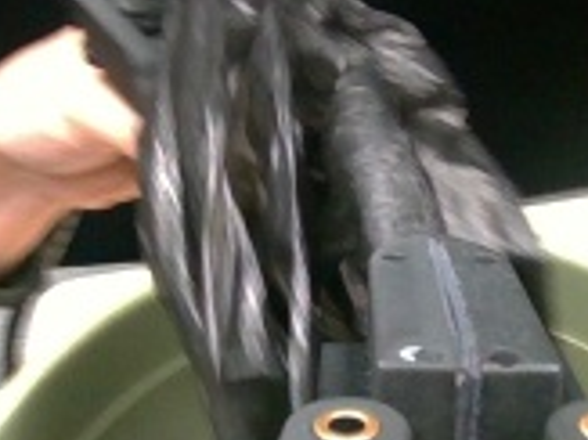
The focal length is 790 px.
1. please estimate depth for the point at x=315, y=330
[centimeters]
14.2 centimeters.
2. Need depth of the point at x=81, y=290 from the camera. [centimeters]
58.3 centimeters.
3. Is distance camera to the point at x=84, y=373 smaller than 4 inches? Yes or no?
No.
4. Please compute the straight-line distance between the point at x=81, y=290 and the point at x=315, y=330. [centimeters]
47.0 centimeters.
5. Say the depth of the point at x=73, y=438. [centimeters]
23.8 centimeters.
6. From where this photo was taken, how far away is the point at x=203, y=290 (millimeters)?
143 millimeters.
